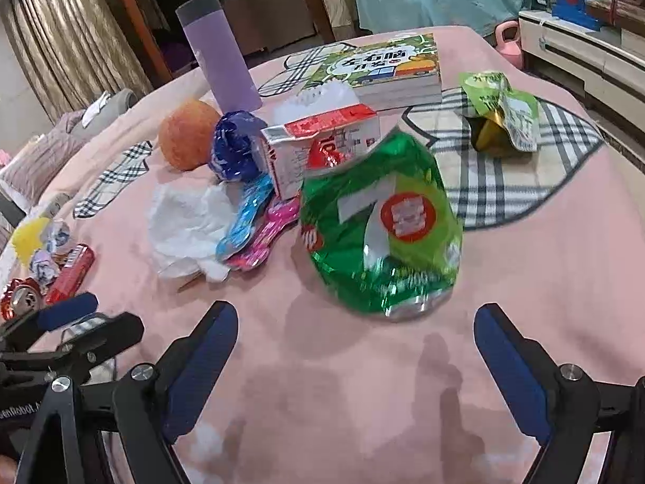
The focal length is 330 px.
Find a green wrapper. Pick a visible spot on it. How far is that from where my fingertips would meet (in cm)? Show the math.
Where the fingertips would meet: at (355, 305), depth ≈ 12.9 cm
Green wrapper: at (380, 225), depth ≈ 15.2 cm
Forward = object depth − fingertip depth = 15.2 − 12.9 = 2.3 cm
Right of the fingertips ≈ 1.1 cm
Down from the fingertips ≈ -3.2 cm
Straight-line distance = √(forward² + right² + down²) = √(2.3² + 1.1² + (-3.2)²) = 4.1 cm
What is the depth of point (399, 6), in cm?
142.7
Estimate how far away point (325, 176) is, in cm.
13.9
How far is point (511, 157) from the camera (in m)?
0.219
